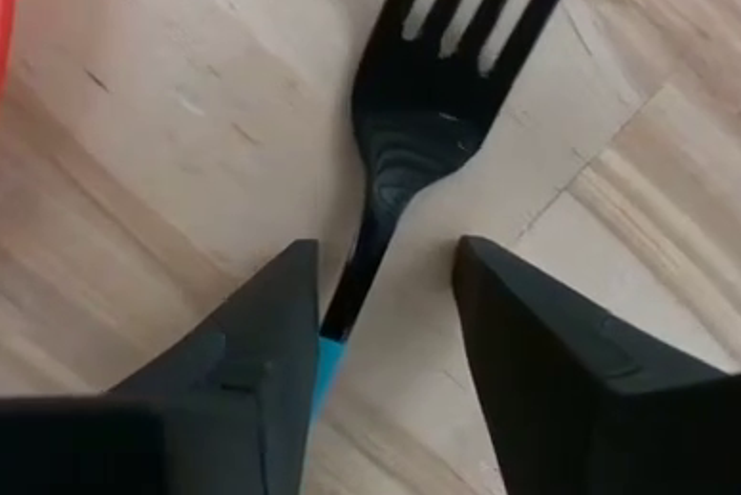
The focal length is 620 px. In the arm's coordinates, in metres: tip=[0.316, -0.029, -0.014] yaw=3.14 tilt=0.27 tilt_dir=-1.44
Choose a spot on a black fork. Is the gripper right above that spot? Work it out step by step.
Black fork: pixel (442, 98)
Going straight down, the gripper lands at: (386, 262)
Gap right in the picture ≈ 0.009 m
Gap up in the picture ≈ 0.029 m
Picture right, in the arm's axes = (cos(yaw), sin(yaw)) = (cos(3.14), sin(3.14)) = (-1.000, 0.002)
Picture up, in the arm's axes = (-sin(yaw), cos(yaw)) = (-0.002, -1.000)
Move = gap right × picture right + gap up × picture up = 0.009 × (-1.000, 0.002) + 0.029 × (-0.002, -1.000) = (-0.009, -0.029) m
New position = tip + move = (0.316, -0.029) + (-0.009, -0.029) = (0.307, -0.058) m
Length of the move = √((-0.009)² + (-0.029)²) = 0.030 m
Lined up (within 0.02 m)? 0.030 ≥ 0.02, so no
